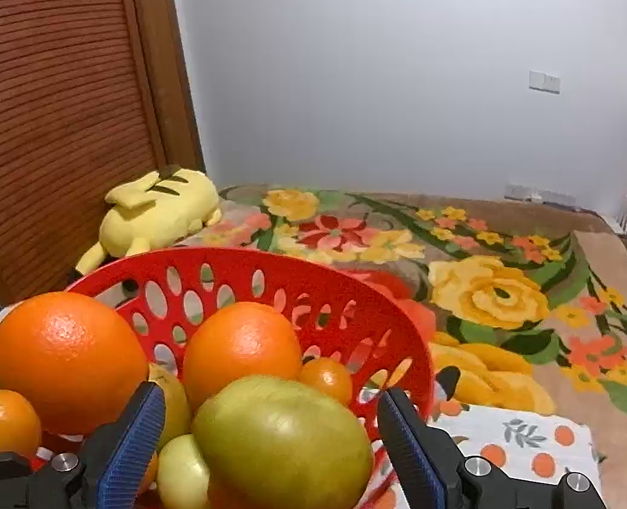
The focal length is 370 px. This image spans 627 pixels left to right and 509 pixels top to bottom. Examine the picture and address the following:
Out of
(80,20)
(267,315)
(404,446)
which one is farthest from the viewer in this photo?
(80,20)

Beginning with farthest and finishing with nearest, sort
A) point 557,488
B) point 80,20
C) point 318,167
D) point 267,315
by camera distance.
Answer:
point 318,167 → point 80,20 → point 267,315 → point 557,488

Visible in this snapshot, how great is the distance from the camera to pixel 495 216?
1.14 m

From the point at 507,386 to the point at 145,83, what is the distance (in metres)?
1.27

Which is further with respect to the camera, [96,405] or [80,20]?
[80,20]

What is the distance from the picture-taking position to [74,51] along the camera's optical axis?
77.0 centimetres

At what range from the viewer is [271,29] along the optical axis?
1.76 meters

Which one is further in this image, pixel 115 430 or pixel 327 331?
pixel 327 331

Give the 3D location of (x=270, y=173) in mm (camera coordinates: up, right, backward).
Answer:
(499, -255, -2252)

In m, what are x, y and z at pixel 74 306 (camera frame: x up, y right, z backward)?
(-0.023, -0.117, -0.155)

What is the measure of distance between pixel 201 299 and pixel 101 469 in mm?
230

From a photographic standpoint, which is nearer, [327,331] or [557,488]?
[557,488]

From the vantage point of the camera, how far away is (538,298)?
0.78 m

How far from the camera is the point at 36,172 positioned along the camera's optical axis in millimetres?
737

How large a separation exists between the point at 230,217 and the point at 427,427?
3.763 feet

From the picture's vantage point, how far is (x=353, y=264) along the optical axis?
0.96 m

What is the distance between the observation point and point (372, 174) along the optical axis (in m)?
2.05

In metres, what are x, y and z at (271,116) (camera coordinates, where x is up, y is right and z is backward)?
(0.804, -0.223, -2.049)

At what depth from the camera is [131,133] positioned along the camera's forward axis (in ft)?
3.43

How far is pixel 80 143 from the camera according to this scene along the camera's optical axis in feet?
2.83

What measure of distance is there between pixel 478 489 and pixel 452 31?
1.96 meters

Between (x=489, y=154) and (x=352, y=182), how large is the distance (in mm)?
794

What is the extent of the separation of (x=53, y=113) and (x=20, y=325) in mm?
911
